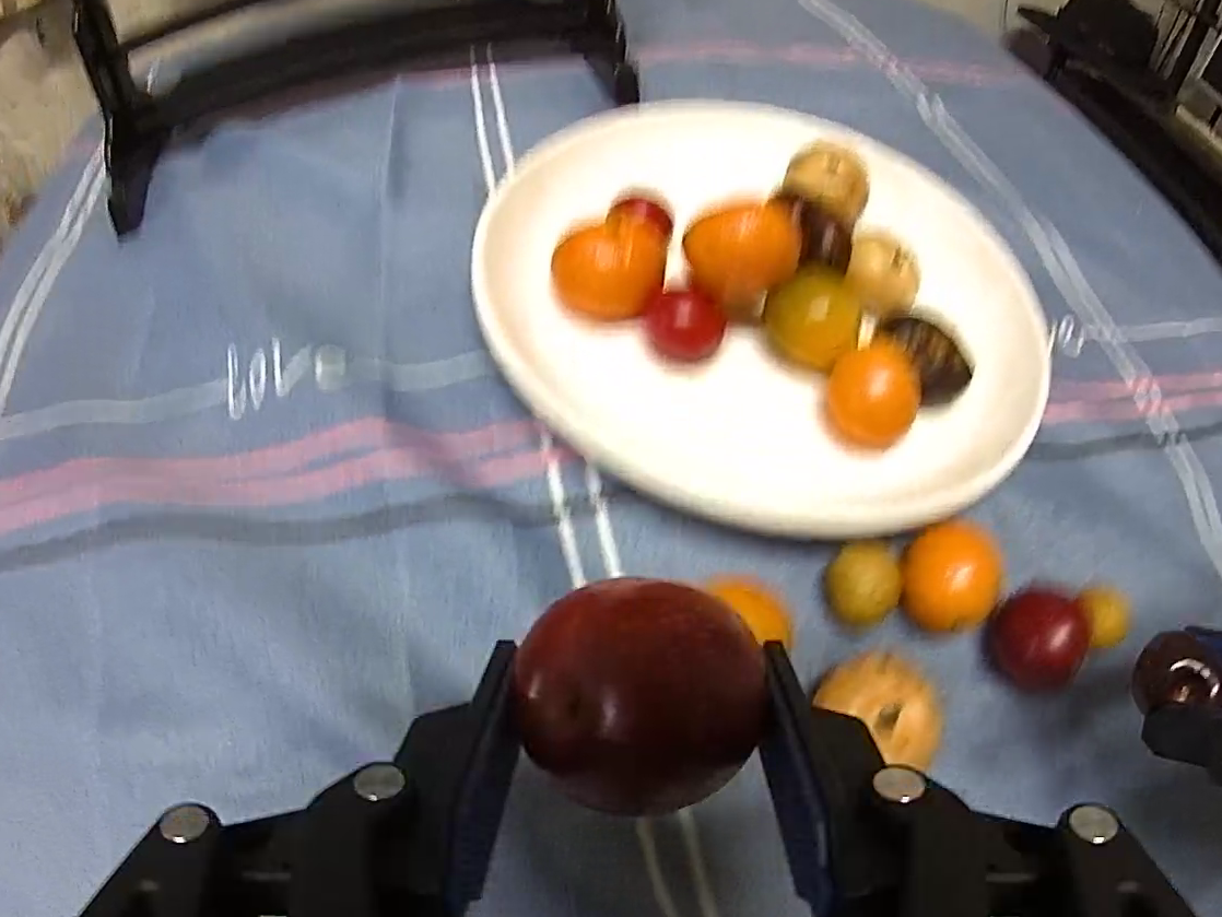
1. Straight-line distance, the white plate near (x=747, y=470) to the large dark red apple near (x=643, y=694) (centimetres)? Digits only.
16.0
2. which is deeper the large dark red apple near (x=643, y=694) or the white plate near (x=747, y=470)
white plate
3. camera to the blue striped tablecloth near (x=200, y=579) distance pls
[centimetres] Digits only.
20.7
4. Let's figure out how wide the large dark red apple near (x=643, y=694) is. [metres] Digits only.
0.040
